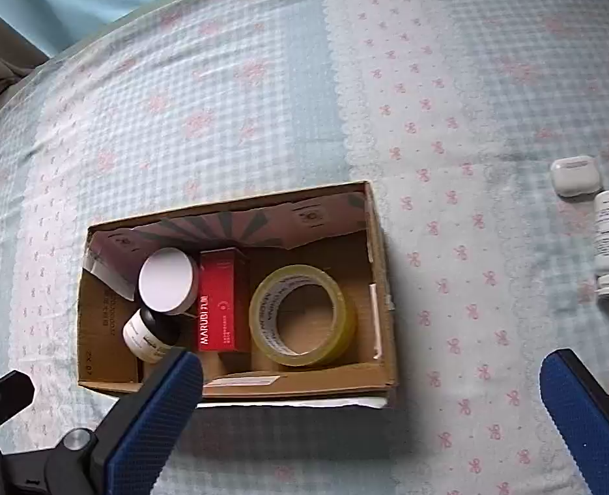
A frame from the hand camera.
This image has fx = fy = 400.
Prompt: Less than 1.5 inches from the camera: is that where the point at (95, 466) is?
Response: no

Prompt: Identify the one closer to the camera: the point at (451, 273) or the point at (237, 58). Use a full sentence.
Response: Of the point at (237, 58) and the point at (451, 273), the one nearer the lens is the point at (451, 273).

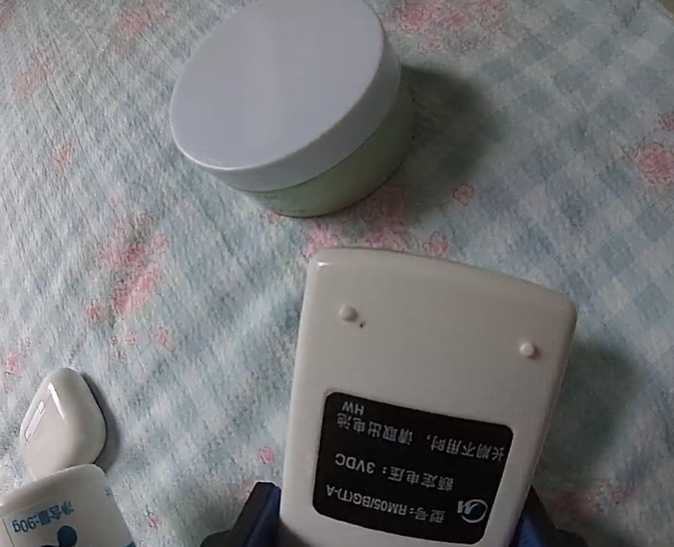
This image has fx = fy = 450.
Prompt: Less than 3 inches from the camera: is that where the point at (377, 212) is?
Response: no

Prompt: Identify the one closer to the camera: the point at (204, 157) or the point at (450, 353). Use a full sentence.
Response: Of the point at (450, 353) and the point at (204, 157), the one nearer the lens is the point at (450, 353).

